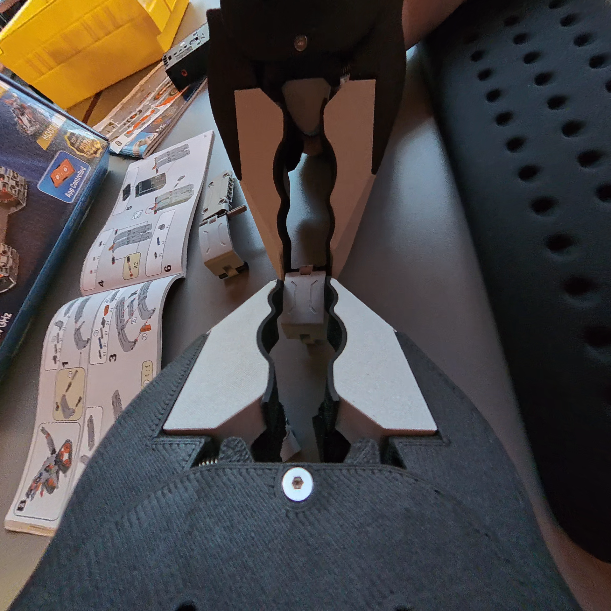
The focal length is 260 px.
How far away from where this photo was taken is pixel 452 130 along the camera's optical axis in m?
0.17

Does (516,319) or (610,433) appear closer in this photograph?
(610,433)

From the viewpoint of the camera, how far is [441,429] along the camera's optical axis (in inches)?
2.50

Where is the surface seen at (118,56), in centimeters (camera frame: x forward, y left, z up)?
(41.9, 30.5, 40.7)

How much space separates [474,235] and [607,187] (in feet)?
0.17

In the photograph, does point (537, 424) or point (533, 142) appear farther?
point (533, 142)

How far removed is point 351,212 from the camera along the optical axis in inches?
5.41

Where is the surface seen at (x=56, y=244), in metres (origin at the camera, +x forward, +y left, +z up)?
(0.255, 0.248, 0.061)

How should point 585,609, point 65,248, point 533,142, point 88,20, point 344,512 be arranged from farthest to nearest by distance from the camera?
point 88,20 > point 65,248 > point 533,142 > point 585,609 > point 344,512

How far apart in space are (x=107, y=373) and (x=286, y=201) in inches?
7.15

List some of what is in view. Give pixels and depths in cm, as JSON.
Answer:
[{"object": "grey table", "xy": [396, 264], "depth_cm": 15.7}]

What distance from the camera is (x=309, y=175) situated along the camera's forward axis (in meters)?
0.21

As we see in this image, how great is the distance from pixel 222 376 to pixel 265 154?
0.12 metres

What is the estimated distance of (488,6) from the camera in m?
0.18

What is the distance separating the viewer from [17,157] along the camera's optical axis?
244 mm

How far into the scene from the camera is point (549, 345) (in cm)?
10.4

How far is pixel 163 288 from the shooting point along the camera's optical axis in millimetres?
197

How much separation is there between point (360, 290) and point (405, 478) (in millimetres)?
118
